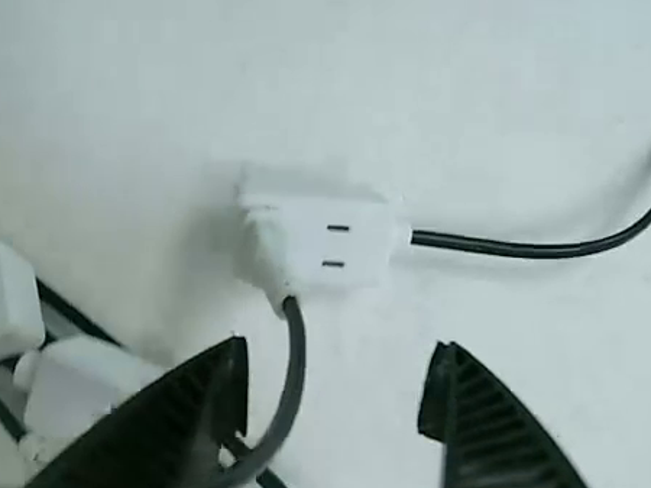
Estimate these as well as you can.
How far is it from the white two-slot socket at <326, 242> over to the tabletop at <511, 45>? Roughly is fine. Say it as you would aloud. Five inches
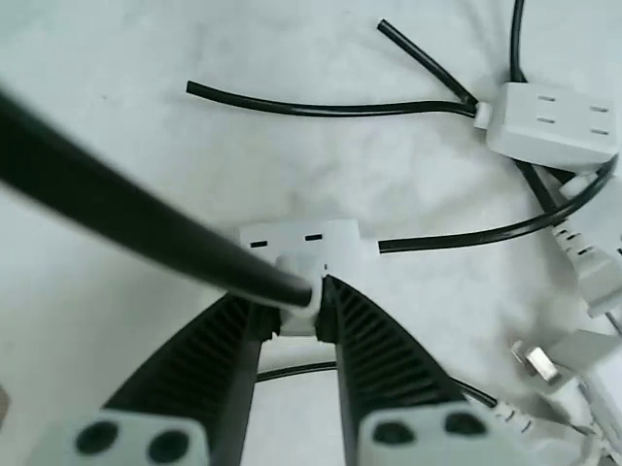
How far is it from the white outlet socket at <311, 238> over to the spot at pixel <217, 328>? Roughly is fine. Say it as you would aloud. Three inches
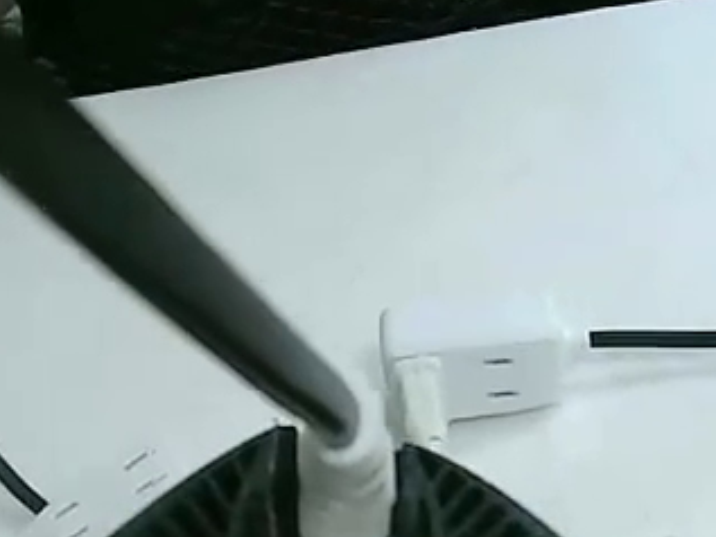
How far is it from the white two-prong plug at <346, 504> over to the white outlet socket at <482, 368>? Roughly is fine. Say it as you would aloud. Six inches
